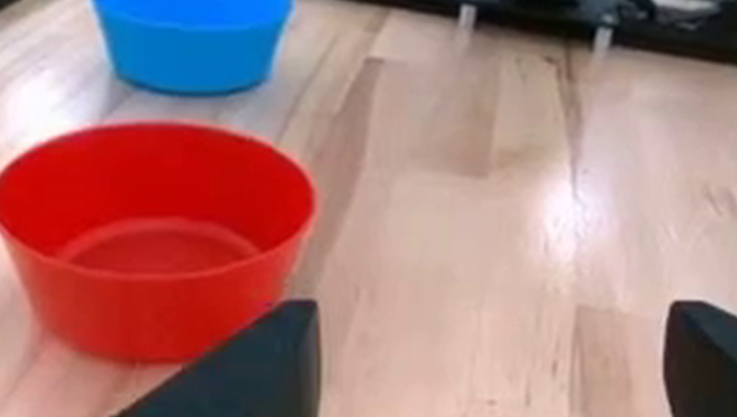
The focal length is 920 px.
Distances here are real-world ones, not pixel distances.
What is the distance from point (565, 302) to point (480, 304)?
39 millimetres

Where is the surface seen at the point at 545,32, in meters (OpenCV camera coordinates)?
(0.141, -0.139, 0.719)

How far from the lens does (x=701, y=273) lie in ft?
1.411

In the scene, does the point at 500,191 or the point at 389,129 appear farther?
the point at 389,129

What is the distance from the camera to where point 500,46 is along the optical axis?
682 millimetres

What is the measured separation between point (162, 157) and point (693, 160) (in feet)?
1.035

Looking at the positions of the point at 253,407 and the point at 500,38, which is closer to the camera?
the point at 253,407

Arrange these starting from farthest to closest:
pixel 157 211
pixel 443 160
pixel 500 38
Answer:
pixel 500 38 → pixel 443 160 → pixel 157 211

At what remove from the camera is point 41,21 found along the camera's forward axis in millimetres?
626

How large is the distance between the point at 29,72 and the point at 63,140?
192mm

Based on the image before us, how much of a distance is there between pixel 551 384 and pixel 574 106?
0.291 m

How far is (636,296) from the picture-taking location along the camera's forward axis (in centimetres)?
40.6

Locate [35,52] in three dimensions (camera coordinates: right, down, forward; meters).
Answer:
(-0.205, -0.097, 0.576)

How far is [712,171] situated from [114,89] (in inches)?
13.96

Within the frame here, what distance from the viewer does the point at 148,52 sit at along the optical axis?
527mm

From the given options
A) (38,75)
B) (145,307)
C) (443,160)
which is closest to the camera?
(145,307)

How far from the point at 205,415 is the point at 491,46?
627 mm

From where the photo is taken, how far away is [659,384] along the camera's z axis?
1.160ft

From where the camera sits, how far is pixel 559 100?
0.599m

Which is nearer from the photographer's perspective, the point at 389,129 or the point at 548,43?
the point at 389,129

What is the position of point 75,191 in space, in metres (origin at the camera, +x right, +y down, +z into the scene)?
(-0.121, -0.007, 0.388)

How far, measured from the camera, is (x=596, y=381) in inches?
13.82

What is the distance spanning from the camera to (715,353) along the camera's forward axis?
89 mm
